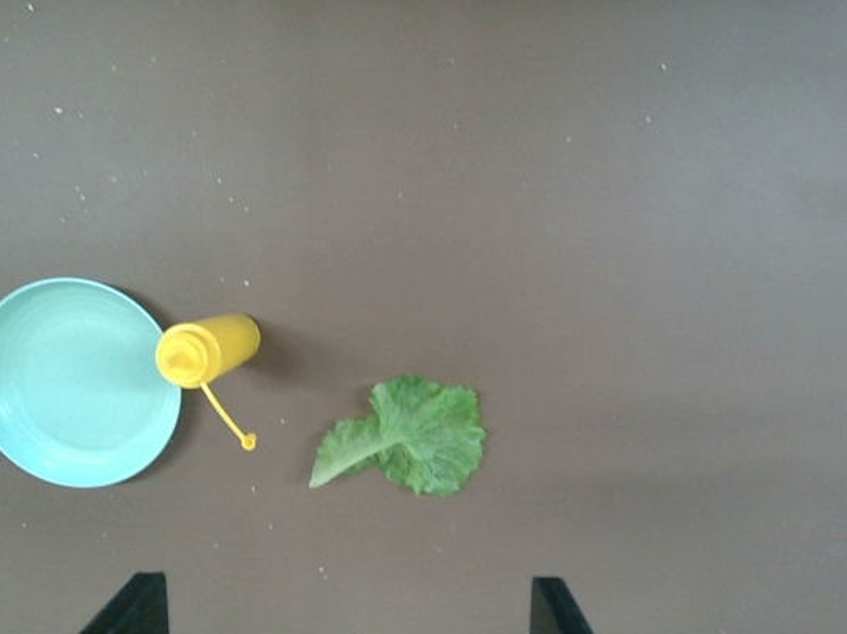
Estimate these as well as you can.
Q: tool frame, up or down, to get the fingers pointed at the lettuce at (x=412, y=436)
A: down
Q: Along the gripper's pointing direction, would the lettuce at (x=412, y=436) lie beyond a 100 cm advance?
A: no
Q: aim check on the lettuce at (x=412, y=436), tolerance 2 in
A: no
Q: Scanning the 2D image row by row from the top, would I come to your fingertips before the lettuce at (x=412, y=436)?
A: no
